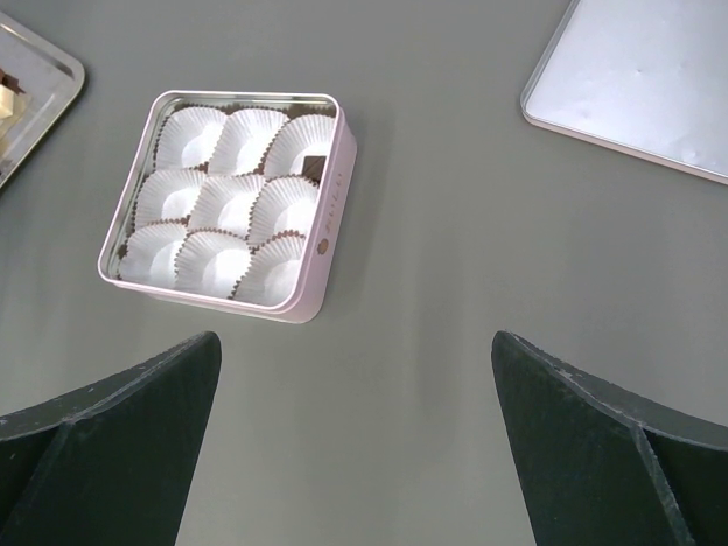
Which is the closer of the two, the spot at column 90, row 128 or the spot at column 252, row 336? spot at column 252, row 336
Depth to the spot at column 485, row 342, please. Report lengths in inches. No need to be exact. 13
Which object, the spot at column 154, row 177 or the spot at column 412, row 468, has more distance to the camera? spot at column 154, row 177
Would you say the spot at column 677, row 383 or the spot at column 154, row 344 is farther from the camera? spot at column 154, row 344
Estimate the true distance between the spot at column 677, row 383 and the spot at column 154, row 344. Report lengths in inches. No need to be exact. 16
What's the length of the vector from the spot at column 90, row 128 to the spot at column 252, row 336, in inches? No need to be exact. 13
